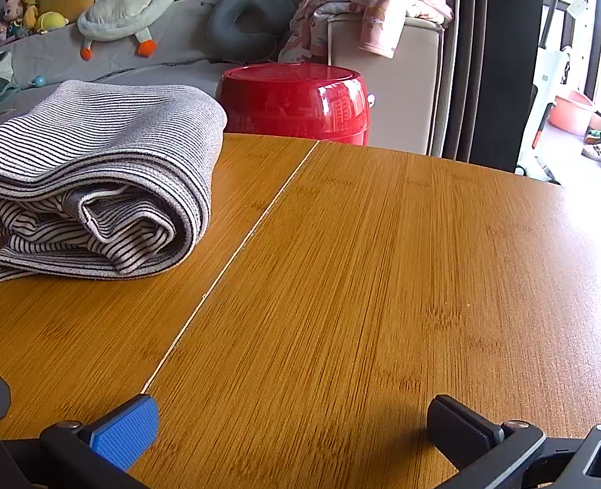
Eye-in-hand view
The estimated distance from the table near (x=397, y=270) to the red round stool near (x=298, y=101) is 42.4 cm.
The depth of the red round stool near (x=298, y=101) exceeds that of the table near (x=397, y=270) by 35.4 cm.
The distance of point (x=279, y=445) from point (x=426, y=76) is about 84.2 cm.
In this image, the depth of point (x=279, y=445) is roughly 14.0 cm.
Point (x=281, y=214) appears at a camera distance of 28.5 cm.
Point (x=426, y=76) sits 80.5 cm from the camera.
